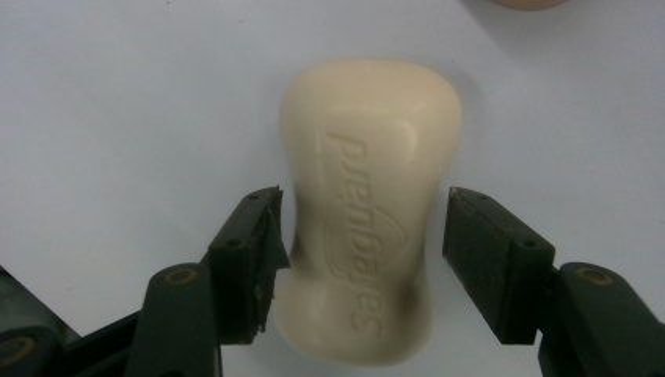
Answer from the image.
Which is closer: the spot at (518, 71), the spot at (181, 176)?
the spot at (518, 71)
Say which is nearer to the lens: the spot at (389, 131) or the spot at (571, 118).
the spot at (389, 131)
How far is the spot at (439, 280) to the spot at (372, 292)?
5 centimeters
What's the camera's distance to the spot at (439, 280)?
13 centimeters
